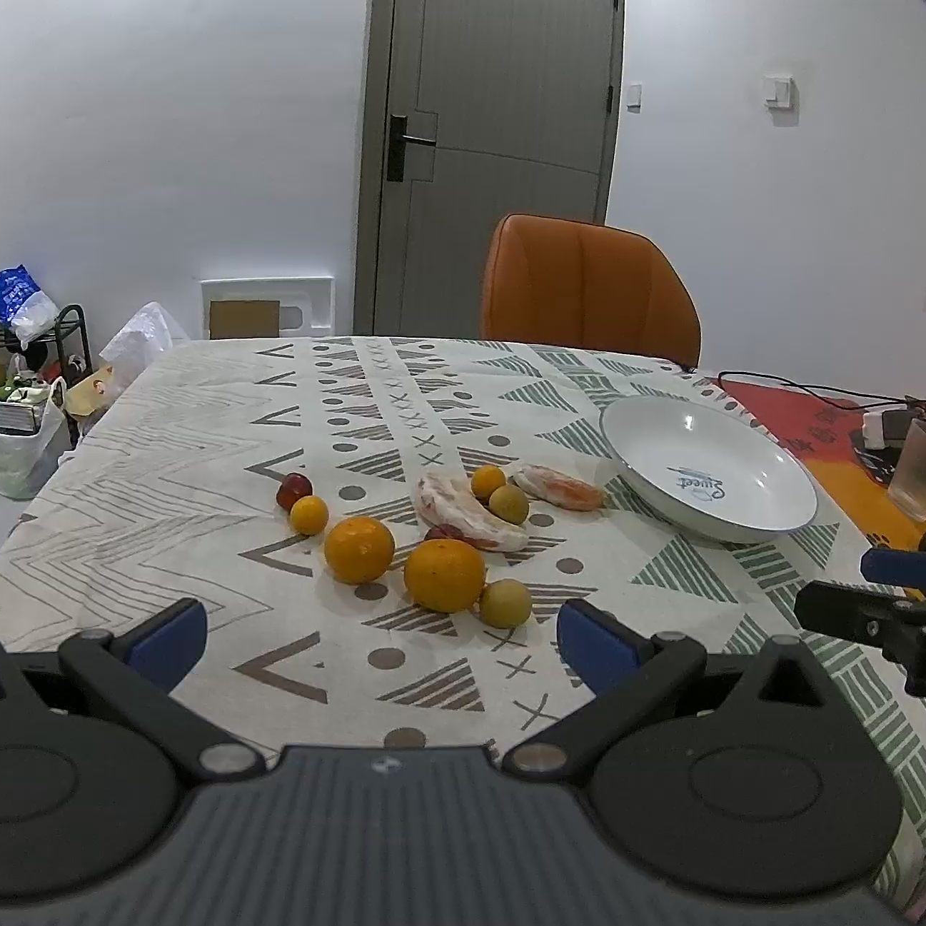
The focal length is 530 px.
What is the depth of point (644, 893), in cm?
3.5
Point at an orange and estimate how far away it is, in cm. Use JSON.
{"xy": [360, 546], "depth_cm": 27.9}
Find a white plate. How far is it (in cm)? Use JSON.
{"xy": [701, 465], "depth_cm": 41.8}
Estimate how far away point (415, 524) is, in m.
0.34
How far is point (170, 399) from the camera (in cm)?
46.9
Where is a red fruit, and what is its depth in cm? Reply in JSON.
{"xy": [296, 485], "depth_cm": 33.6}
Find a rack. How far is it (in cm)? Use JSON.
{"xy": [70, 320], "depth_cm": 159.5}
